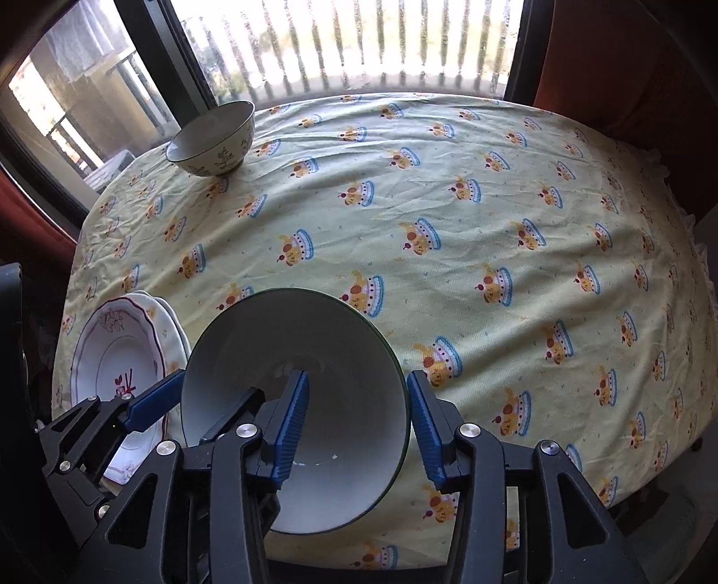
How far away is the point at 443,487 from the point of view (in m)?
0.07

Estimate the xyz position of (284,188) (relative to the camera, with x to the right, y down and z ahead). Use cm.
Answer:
(-7.8, -12.9, 27.4)

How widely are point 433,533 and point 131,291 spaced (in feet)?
1.32

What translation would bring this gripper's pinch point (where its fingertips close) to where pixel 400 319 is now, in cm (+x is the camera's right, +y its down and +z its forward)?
(3.4, -2.8, 8.9)

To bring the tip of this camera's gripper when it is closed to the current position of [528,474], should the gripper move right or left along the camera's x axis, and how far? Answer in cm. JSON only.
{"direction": "right", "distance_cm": 5.2}

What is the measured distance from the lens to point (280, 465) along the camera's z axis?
0.07 metres

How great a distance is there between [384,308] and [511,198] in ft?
0.63

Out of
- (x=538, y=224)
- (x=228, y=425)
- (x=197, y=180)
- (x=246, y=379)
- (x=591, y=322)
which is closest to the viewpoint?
(x=228, y=425)

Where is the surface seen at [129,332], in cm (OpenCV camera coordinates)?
(-22.0, 2.4, 20.0)

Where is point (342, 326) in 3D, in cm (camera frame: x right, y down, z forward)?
(-0.7, 0.9, 13.1)

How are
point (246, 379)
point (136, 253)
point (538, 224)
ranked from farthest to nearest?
point (136, 253) > point (538, 224) > point (246, 379)

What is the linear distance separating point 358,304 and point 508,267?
142 mm

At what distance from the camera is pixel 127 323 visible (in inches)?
7.64

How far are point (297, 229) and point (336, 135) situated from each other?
0.518ft

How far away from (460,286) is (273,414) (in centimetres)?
18.6

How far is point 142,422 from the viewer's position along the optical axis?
114 mm

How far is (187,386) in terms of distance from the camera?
0.13m

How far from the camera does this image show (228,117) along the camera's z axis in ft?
0.91

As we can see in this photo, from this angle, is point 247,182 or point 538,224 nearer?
point 538,224

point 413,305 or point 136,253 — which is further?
point 136,253

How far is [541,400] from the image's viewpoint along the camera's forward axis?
0.600ft

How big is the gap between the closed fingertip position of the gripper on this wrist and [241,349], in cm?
7.0

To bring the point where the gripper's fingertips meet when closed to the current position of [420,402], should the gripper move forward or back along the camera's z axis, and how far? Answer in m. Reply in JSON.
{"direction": "back", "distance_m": 0.031}

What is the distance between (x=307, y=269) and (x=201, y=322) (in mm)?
114

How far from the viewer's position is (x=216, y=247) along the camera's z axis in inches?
10.04

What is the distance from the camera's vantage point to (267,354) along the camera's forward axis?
14.7 centimetres

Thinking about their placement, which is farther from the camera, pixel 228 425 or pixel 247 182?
pixel 247 182
